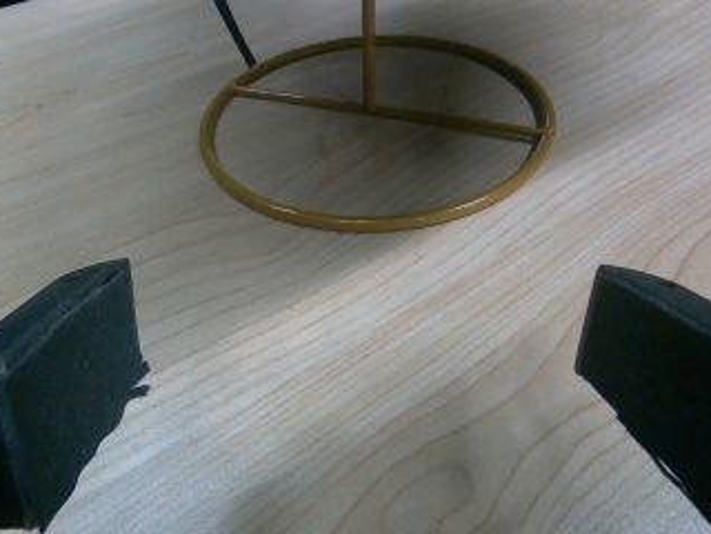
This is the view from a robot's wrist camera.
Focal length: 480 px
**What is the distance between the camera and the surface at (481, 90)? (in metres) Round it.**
~0.24 m

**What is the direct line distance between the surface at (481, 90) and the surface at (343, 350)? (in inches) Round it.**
~6 in

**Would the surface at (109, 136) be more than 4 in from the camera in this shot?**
yes

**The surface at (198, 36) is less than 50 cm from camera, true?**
yes

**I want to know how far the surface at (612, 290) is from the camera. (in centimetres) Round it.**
~9 cm

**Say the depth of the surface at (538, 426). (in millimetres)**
~128 mm

